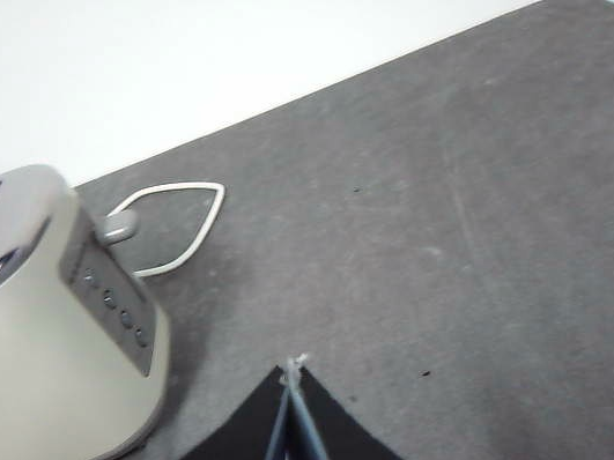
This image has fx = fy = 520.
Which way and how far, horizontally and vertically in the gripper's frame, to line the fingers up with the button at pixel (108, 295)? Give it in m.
It's 0.129m to the left and 0.068m down.

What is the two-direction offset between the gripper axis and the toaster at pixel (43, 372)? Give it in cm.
Go 15.2cm to the left and 9.5cm down.

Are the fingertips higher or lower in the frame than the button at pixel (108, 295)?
The fingertips are lower in the frame.

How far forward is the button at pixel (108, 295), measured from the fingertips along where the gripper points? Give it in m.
0.211m or so.

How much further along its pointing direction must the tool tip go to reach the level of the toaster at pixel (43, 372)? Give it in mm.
Estimated 156mm.

